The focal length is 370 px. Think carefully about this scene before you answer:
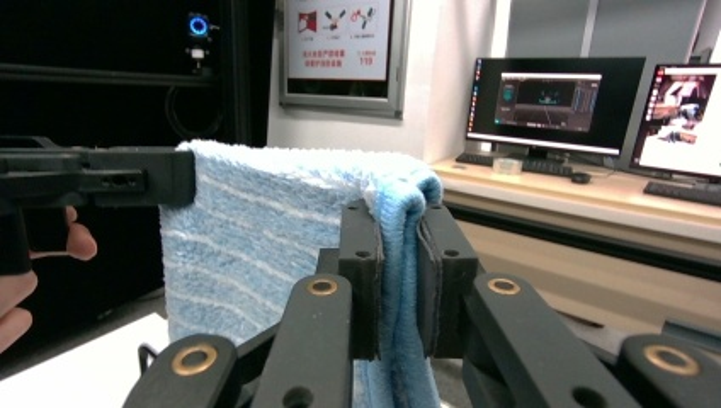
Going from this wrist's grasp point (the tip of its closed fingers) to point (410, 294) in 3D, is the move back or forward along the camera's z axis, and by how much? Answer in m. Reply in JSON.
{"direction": "back", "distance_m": 0.021}

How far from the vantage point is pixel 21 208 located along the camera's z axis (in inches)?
5.45

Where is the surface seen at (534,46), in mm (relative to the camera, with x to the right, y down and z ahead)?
(797, -715, 1673)

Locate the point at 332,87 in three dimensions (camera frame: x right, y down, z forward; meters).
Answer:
(-0.114, -0.485, 1.544)

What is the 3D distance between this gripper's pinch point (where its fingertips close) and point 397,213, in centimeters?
2.1

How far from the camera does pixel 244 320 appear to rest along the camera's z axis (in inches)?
6.54

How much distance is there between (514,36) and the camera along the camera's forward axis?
1.71 meters

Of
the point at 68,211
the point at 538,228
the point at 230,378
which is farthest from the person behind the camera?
the point at 538,228

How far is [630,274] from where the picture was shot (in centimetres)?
113.3

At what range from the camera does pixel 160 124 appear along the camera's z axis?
141.8 cm

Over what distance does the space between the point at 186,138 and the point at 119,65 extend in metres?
0.35

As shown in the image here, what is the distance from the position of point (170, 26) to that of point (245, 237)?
1492mm

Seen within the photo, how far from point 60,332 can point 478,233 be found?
1.62 metres

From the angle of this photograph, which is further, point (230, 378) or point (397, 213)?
point (397, 213)

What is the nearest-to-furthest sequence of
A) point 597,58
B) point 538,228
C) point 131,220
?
point 538,228
point 597,58
point 131,220

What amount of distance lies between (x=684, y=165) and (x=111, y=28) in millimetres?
1968

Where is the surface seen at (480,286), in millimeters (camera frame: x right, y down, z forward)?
(22, 15, 69)

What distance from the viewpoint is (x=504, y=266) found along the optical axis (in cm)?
135.4

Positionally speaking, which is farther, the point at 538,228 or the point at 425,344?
the point at 538,228

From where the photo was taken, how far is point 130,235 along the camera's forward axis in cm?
153.5

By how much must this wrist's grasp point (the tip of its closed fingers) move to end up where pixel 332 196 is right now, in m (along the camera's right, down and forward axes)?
(-0.017, -0.009, 0.003)

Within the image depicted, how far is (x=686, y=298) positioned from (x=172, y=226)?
4.565ft

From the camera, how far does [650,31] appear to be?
1.43 metres

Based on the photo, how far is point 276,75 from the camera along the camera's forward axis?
65.40 inches

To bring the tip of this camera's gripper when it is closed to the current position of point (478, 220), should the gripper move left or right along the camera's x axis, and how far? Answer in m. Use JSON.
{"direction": "right", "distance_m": 0.317}

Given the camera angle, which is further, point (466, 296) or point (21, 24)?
point (21, 24)

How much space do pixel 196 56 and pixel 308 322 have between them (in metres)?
1.59
